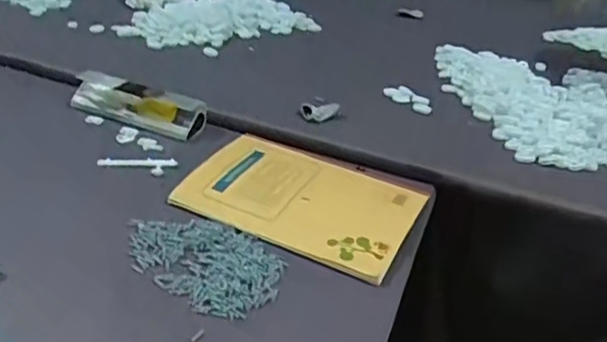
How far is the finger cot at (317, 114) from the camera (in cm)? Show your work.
Edges: (299, 111), (338, 111)
Physical size ≈ 4.5 cm
Apparent size = 338 - 299 = 39 px
Focal length ≈ 610 px
Depth = focal length * physical size / apparent size = 610 * 4.5 / 39 = 70.4 cm
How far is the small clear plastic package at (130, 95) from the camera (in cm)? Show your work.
Edges: (77, 87), (205, 124)
Physical size ≈ 14.8 cm
Apparent size = sqrt((205 - 77)^2 + (124 - 87)^2) = 133 px
Depth = focal length * physical size / apparent size = 610 * 14.8 / 133 = 67.9 cm
